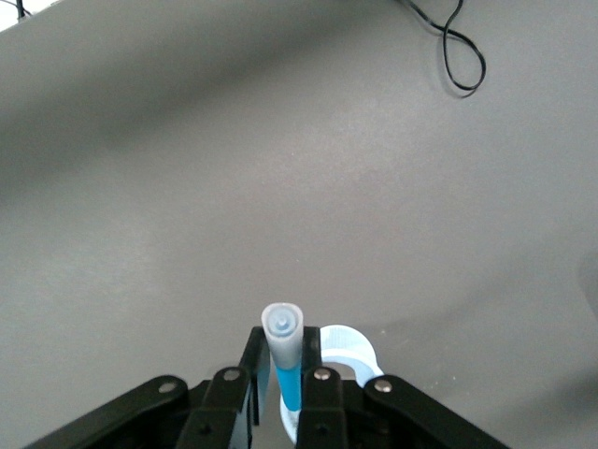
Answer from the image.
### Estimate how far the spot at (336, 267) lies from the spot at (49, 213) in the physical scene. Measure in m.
0.334 metres

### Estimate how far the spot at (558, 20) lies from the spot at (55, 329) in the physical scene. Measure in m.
0.649 metres

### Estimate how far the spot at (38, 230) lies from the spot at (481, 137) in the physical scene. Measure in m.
0.505 metres

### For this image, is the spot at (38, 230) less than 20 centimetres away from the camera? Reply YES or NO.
NO

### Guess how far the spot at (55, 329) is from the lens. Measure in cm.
40.2 centimetres

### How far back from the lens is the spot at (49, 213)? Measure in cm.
41.1 centimetres

